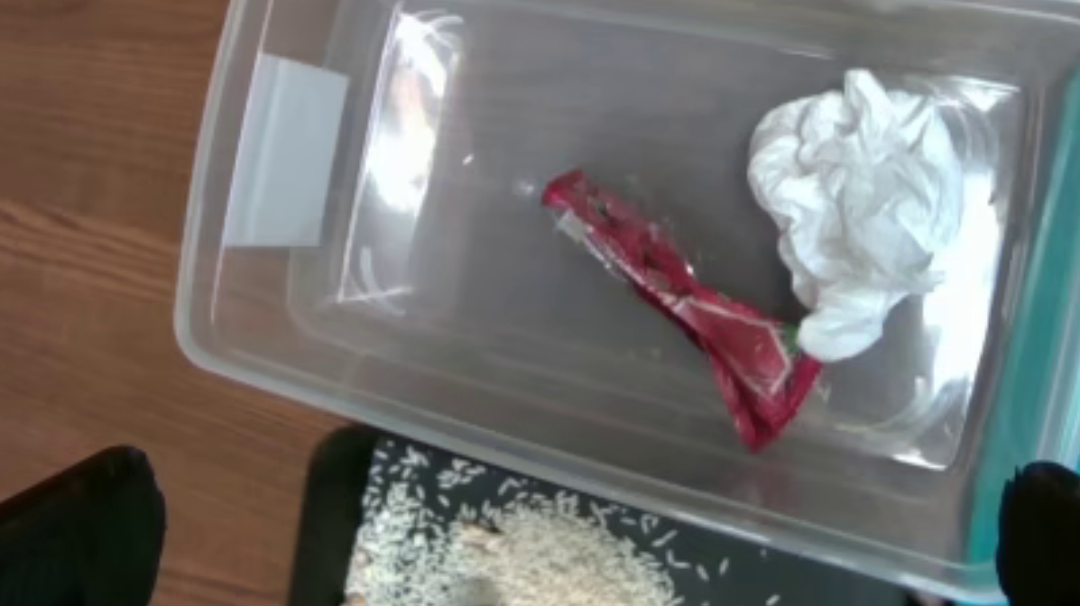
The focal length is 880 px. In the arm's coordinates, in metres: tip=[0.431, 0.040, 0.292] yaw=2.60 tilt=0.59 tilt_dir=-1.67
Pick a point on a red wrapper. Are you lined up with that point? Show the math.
Red wrapper: pixel (764, 374)
Going straight down, the gripper lands at: (765, 318)
Offset right in the image ≈ 0.000 m
Offset up in the image ≈ -0.023 m
Image right, in the arm's axes = (cos(yaw), sin(yaw)) = (cos(2.60), sin(2.60)) = (-0.857, 0.516)
Image up, in the arm's axes = (-sin(yaw), cos(yaw)) = (-0.516, -0.857)
Move = offset right · image right + offset up · image up = 0.000 · (-0.857, 0.516) + (-0.023) · (-0.516, -0.857) = (0.012, 0.020) m
New position = tip + move = (0.431, 0.040) + (0.012, 0.020) = (0.443, 0.060) m
Distance to move = √(0.012² + 0.020²) = 0.023 m
Lined up (within 0.02 m)? 0.023 ≥ 0.02, so no
